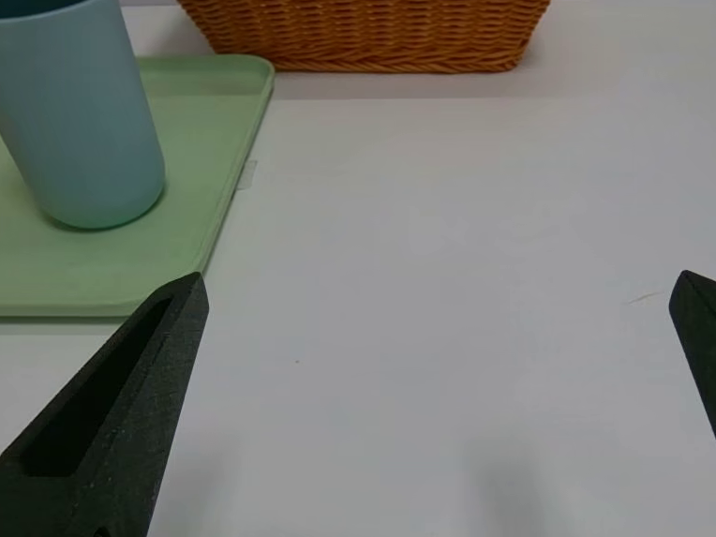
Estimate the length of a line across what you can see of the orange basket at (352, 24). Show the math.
Actual span ~ 23.4 cm
Edges: (196, 24), (536, 24)
Span in pixels = 536 - 196 = 340 px
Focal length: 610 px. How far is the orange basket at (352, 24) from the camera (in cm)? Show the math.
Distance from the camera = focal length * actual span / span in pixels = 610 * 23.4 / 340 = 42.0 cm
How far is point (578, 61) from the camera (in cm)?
45.1
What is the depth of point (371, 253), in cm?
29.4
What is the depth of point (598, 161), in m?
0.349
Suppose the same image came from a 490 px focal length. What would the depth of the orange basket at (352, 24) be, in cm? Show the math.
Distance from the camera = focal length * actual span / span in pixels = 490 * 23.4 / 340 = 33.7 cm
